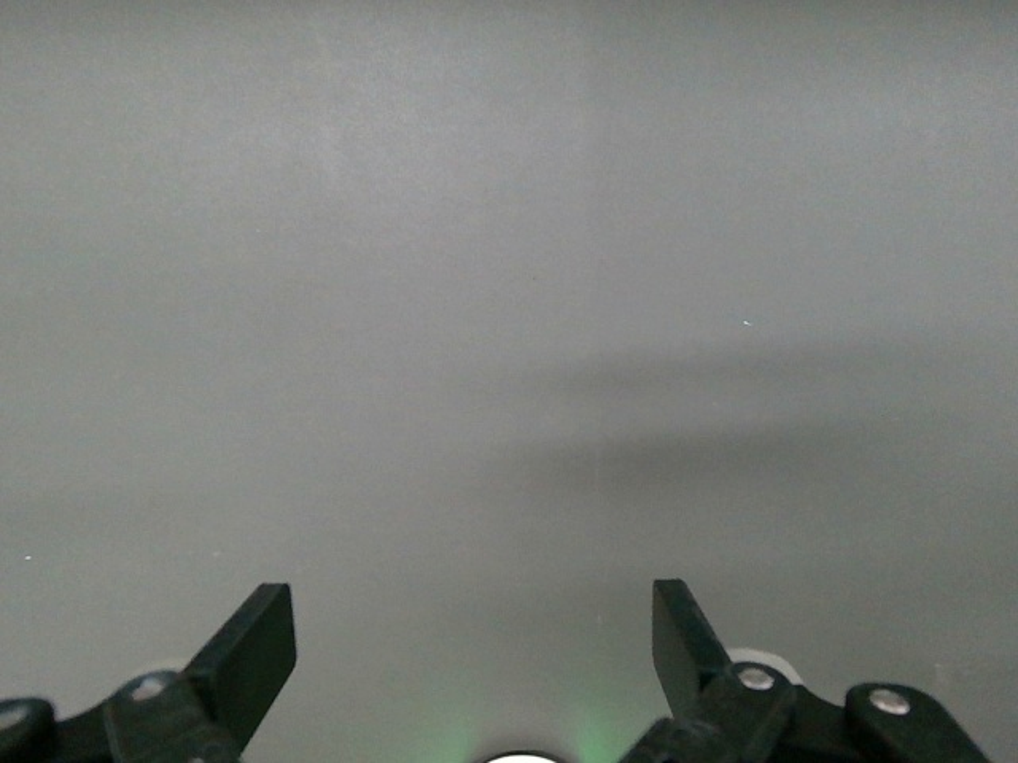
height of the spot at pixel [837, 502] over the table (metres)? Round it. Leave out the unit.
0.00

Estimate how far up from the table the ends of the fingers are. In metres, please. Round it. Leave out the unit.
0.40

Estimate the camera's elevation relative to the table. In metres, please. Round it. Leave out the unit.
0.55

